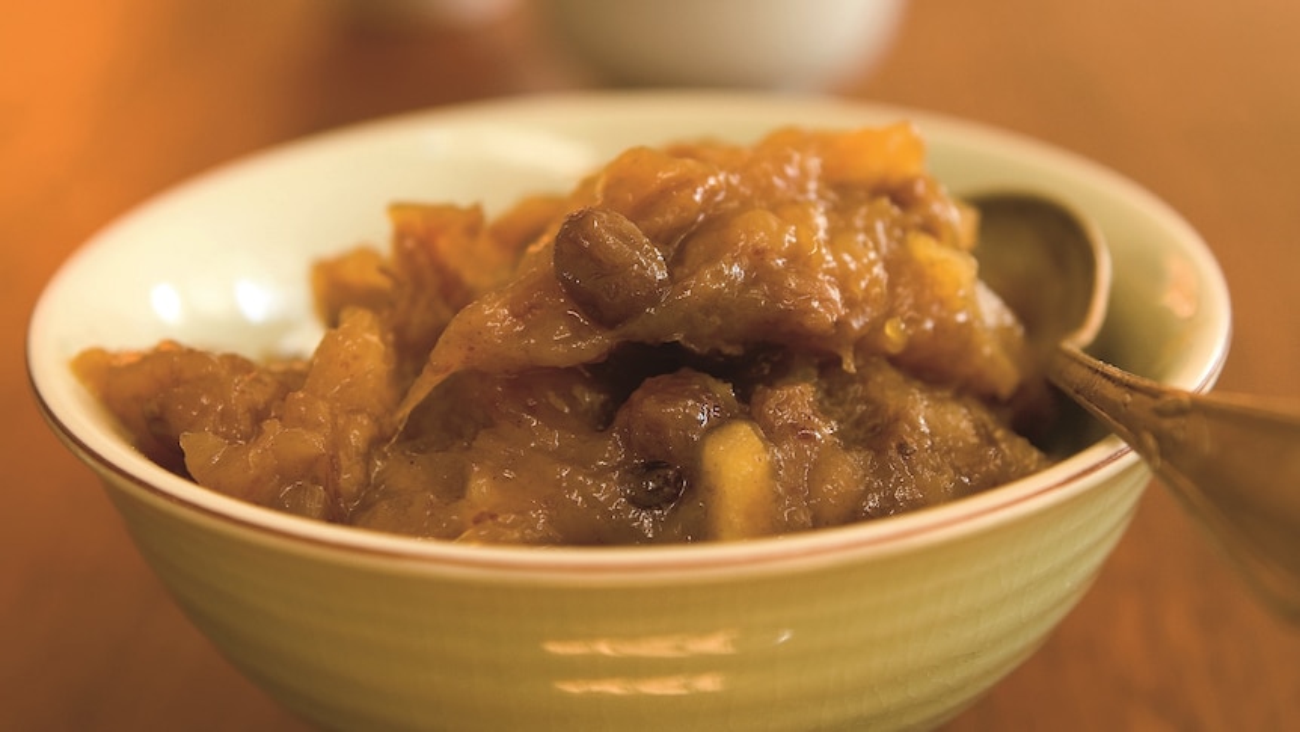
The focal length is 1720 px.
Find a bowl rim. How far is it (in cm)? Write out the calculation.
Pixel: (623, 562)
Edge pixels: (53, 426), (1220, 362)
Size in the image = √((1220 − 53)² + (426 − 362)²) = 1169 px
Physical size ≈ 11.9 cm
Distance = focal length × physical size ÷ size in the image = 1720 × 11.9 ÷ 1169 = 17.5 cm
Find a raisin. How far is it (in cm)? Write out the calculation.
Pixel: (608, 266)
Edge pixels: (566, 218), (647, 308)
Size in the image = √((647 − 566)² + (308 − 218)²) = 121 px
Physical size ≈ 1.4 cm
Distance = focal length × physical size ÷ size in the image = 1720 × 1.4 ÷ 121 = 19.9 cm
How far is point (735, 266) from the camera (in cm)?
20.7
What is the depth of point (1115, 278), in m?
0.254
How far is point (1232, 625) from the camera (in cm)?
25.8
